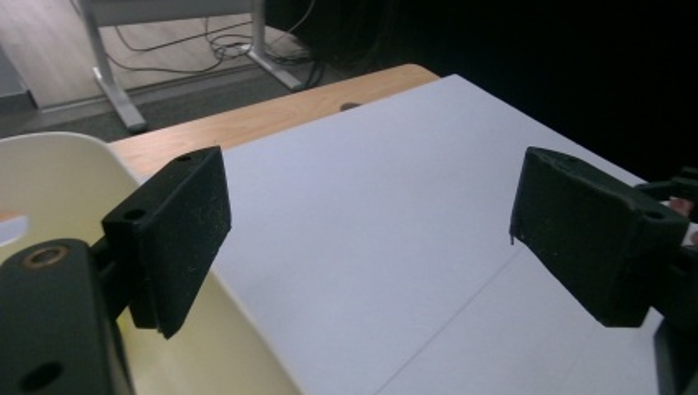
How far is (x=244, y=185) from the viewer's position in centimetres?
37.7

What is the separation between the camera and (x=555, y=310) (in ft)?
1.108

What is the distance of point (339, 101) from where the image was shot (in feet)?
1.926

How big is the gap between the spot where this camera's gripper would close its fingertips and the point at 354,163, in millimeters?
333

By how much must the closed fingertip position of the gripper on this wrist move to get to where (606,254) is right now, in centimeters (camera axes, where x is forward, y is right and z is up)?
(-3.6, 4.8, -1.6)

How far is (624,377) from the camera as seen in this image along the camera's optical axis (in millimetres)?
301

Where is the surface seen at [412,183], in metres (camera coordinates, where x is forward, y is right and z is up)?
(0.433, 0.077, 0.017)

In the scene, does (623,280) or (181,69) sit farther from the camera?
(181,69)

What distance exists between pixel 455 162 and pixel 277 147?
0.237 meters

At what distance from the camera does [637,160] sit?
0.995m

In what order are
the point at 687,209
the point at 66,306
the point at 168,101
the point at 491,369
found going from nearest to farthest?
the point at 66,306 → the point at 491,369 → the point at 687,209 → the point at 168,101

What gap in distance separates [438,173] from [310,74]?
1.713 meters

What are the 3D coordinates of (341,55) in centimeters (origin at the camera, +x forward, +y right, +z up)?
(190.8, -3.8, 76.3)

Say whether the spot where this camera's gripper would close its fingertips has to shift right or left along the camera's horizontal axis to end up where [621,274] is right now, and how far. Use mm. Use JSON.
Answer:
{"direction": "right", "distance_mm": 49}

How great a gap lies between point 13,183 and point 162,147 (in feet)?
0.847

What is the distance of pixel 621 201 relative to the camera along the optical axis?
0.068 m

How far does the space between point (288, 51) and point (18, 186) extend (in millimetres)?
2182

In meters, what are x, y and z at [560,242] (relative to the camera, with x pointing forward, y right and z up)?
(0.084, 0.050, -0.011)

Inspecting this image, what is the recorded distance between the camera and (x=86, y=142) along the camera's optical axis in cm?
18.3

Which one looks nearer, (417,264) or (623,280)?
(623,280)

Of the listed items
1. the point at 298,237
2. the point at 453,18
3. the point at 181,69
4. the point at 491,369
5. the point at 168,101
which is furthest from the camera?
the point at 181,69

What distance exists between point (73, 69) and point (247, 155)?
1.813 m

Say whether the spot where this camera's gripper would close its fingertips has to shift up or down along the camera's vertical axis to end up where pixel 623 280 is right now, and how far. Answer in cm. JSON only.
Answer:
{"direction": "down", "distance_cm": 2.1}

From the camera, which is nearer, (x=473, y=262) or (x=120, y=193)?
(x=120, y=193)

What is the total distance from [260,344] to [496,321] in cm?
25.5

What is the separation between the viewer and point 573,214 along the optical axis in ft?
0.263

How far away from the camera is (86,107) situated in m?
1.485
